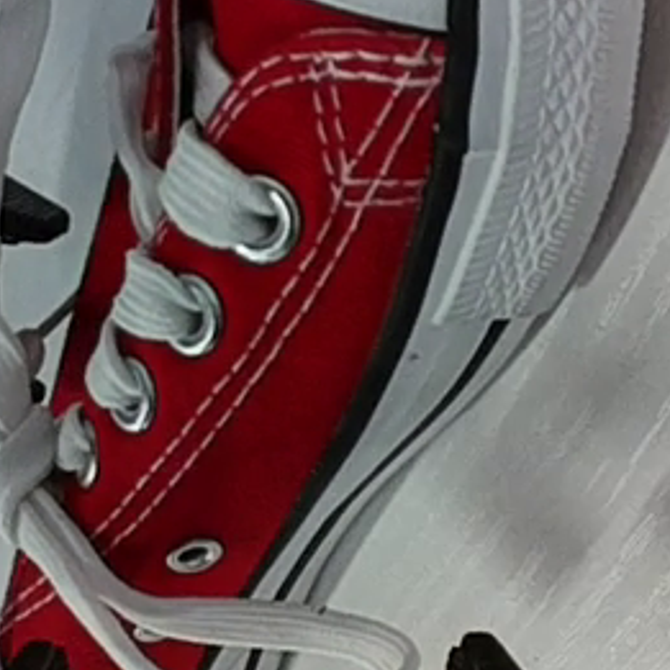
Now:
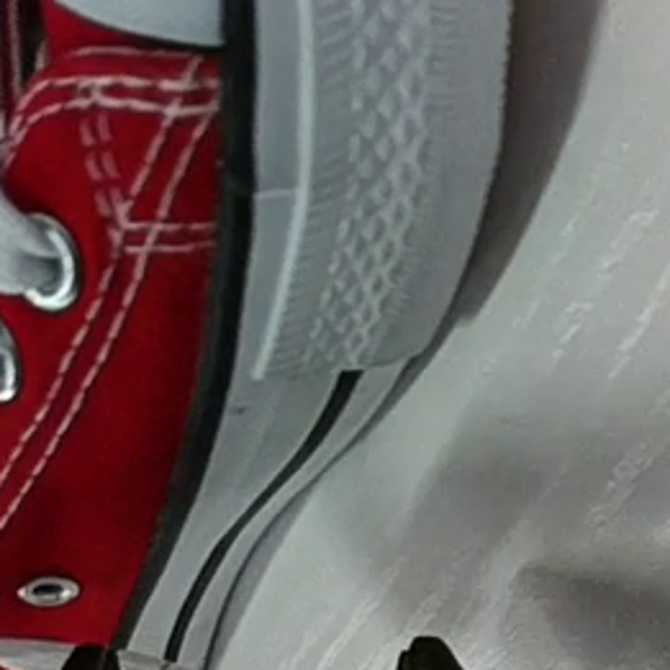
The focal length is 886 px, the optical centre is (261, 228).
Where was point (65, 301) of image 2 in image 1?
[278, 254]
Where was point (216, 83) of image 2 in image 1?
[441, 60]
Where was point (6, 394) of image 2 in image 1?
[200, 347]
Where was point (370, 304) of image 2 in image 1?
[532, 256]
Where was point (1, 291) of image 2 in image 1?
[215, 247]
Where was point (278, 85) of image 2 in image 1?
[492, 64]
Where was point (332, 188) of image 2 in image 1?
[523, 151]
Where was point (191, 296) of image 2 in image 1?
[394, 246]
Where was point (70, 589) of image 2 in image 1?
[214, 552]
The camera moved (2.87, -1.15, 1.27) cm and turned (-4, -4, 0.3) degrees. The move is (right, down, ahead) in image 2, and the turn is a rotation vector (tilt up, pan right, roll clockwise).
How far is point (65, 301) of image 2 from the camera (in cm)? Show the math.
Same point in image 1: (278, 254)
Lens distortion: small
Corrected for the turn = (278, 254) rotated by (4, 4, -0.3) degrees = (340, 192)
Disparity in x = 340 - 65 = 275 px
Pixels from centre = 340 - 261 = 79 px
Depth = (focal length * move right - pixels from centre * move ahead) / disparity = (886 * 2.87 - 79 * 1.27) / 275 = (2542.82 - 100.33) / 275 = 2442.49 / 275 = 8.9 cm
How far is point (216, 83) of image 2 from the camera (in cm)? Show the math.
Same point in image 1: (441, 60)
Lens distortion: small
Corrected for the turn = (441, 60) rotated by (4, 4, -0.3) degrees = (509, -10)
Disparity in x = 509 - 216 = 293 px
Pixels from centre = 509 - 261 = 248 px
Depth = (focal length * move right - pixels from centre * move ahead) / disparity = (886 * 2.87 - 248 * 1.27) / 293 = (2542.82 - 314.96) / 293 = 2227.86 / 293 = 7.6 cm
